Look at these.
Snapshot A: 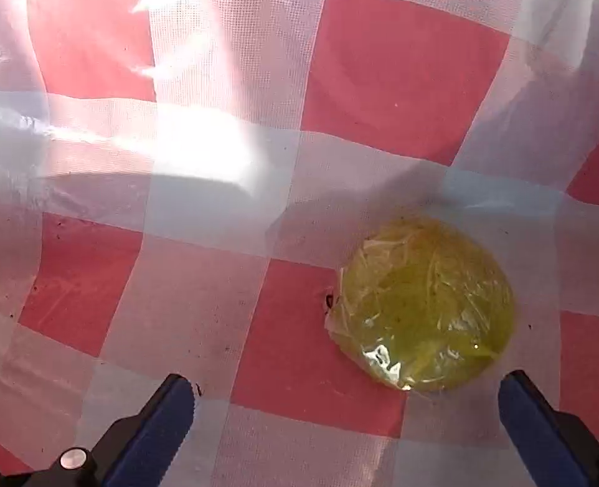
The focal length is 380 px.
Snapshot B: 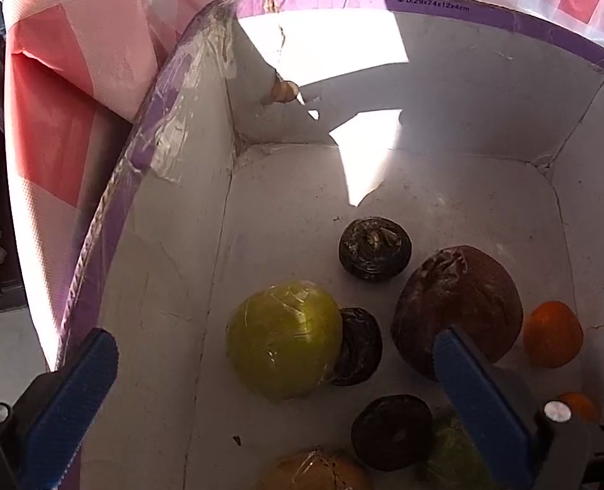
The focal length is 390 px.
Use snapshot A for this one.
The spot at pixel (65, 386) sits 0.126 metres from the camera.
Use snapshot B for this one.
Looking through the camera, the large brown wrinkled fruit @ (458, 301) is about 0.162 metres away.
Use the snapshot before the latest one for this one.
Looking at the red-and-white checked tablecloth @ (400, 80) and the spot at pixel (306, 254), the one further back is the spot at pixel (306, 254).
